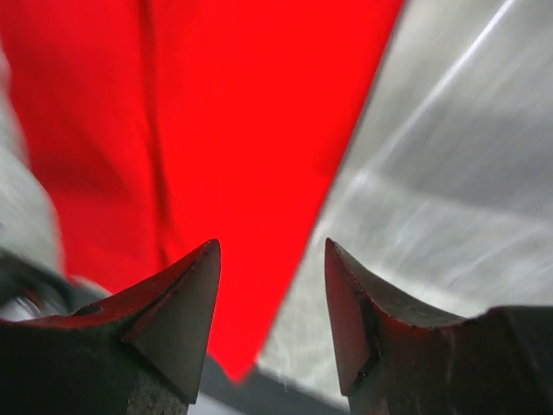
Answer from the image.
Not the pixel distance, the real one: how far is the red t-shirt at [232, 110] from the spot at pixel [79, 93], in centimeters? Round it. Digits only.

12

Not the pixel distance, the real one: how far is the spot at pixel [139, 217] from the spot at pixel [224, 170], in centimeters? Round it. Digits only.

11

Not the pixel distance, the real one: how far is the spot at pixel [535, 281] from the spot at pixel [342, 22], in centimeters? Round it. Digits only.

16

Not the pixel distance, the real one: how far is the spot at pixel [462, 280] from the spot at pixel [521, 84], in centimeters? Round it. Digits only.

11

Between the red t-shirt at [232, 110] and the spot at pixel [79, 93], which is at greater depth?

spot at pixel [79, 93]

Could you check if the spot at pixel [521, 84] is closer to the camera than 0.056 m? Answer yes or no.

No

